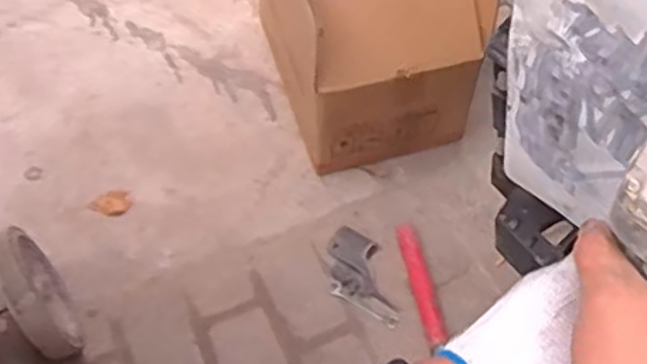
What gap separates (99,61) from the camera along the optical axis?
1.418m

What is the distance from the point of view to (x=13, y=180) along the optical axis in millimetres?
1318

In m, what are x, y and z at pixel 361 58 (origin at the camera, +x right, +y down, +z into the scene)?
(0.055, -0.172, 1.115)

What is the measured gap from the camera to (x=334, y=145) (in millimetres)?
1220

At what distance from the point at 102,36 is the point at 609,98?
44.64 inches

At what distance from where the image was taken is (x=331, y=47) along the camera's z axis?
111.3 cm

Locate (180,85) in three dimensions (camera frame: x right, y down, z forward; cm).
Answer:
(-23.7, -16.3, 138.7)

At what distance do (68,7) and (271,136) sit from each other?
45.7cm

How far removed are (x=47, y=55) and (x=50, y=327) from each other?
0.575 metres

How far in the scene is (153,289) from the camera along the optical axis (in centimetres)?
121.5

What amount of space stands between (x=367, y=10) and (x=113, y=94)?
1.615 ft

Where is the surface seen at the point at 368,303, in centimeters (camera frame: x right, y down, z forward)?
(6.6, 17.0, 112.5)

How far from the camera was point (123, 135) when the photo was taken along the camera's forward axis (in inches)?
51.50

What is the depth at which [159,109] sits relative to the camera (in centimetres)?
135.6

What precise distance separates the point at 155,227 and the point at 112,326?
0.159 meters

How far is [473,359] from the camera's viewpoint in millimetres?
442

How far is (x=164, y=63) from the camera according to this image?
1409 mm
